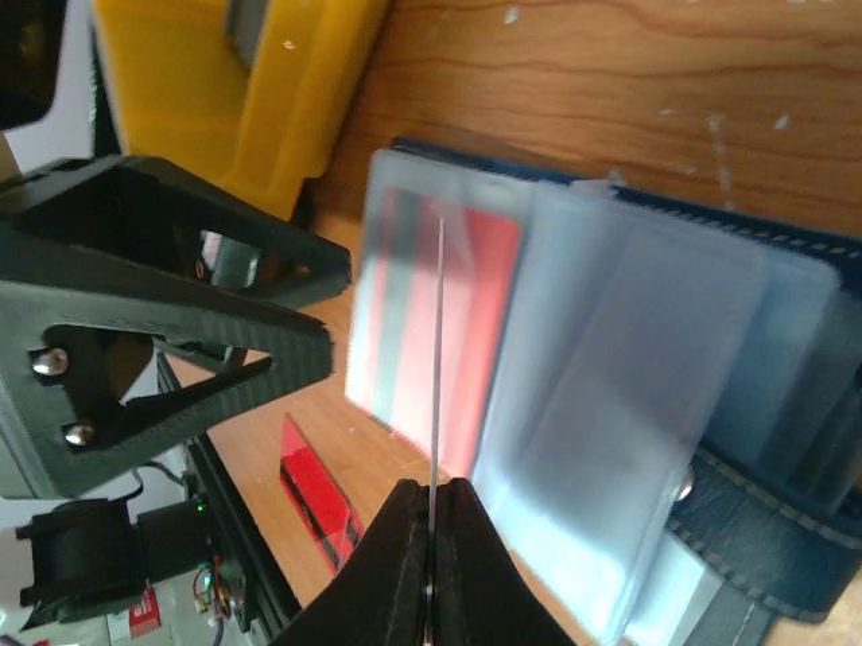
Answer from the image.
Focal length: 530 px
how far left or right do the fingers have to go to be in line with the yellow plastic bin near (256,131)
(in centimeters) The lateral move that lines the hand up with the yellow plastic bin near (256,131) is 6.8 cm to the left.
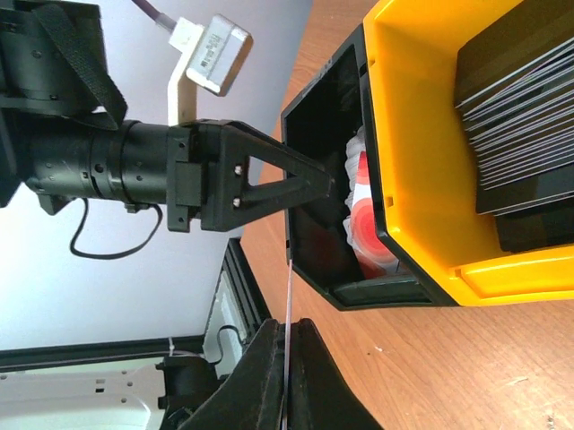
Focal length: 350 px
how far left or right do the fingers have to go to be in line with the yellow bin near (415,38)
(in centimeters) The lateral move that lines the hand up with the yellow bin near (415,38) is 7.7 cm to the right.
